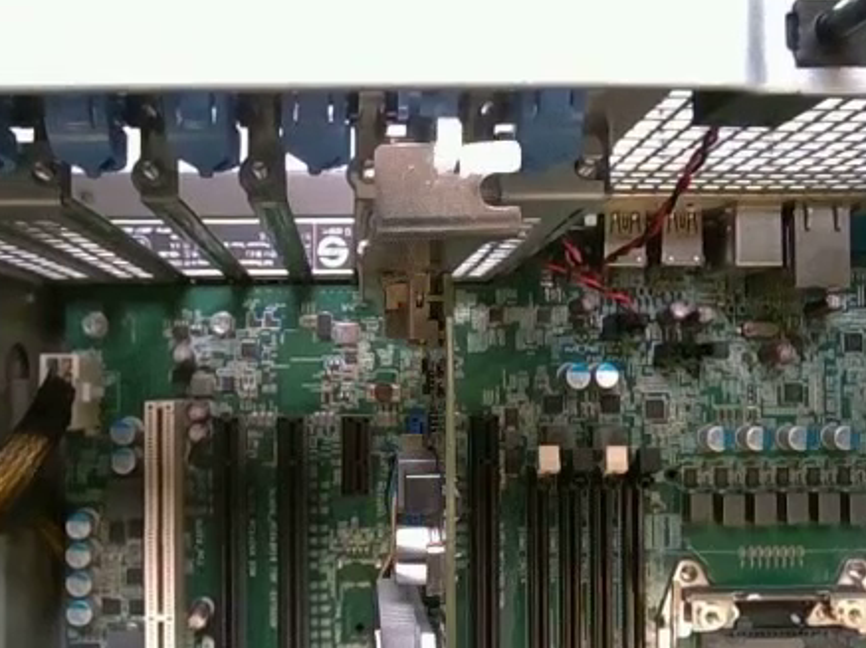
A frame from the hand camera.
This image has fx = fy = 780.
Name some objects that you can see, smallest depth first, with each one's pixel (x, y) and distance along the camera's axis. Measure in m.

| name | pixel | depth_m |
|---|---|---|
| blue plastic clip | [547, 121] | 0.133 |
| blue plastic clip | [316, 127] | 0.133 |
| blue plastic clip | [84, 131] | 0.134 |
| blue plastic clip | [201, 129] | 0.135 |
| blue plastic clip | [411, 106] | 0.141 |
| black memory slot | [355, 431] | 0.248 |

